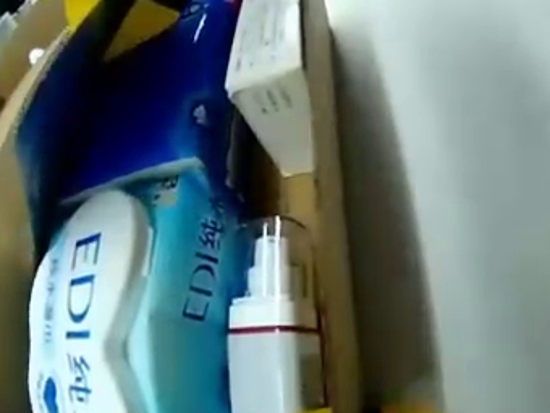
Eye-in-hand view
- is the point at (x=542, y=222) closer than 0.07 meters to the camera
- No.
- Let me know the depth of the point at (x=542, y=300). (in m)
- About 0.112 meters.
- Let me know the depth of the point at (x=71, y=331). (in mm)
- About 99 millimeters.
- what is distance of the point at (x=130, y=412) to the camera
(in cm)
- About 8.1 centimeters.
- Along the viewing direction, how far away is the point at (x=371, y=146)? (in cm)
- About 16.9 centimeters.
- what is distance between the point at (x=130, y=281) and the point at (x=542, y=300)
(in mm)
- About 164 millimeters.
